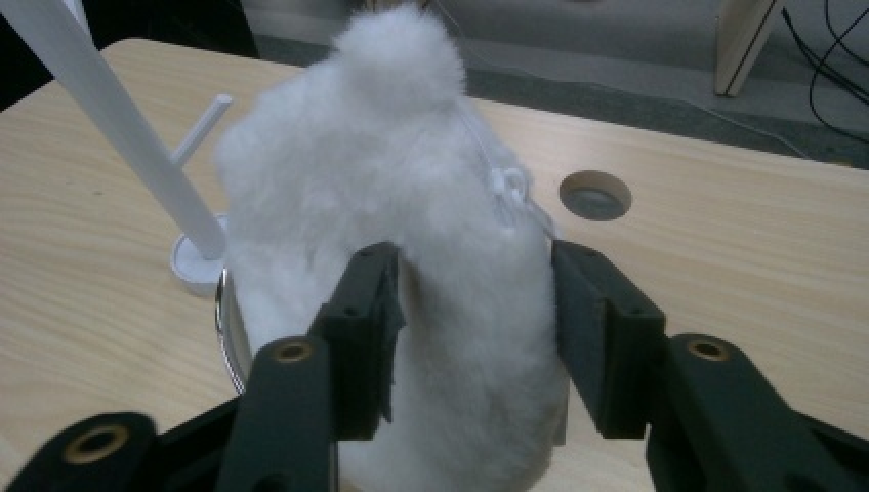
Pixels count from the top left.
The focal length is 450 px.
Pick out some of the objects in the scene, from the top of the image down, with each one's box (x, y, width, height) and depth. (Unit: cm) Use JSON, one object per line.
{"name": "white desk lamp", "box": [0, 0, 232, 295], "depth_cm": 17.4}
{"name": "black cable", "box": [783, 8, 86, 136], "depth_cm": 140.3}

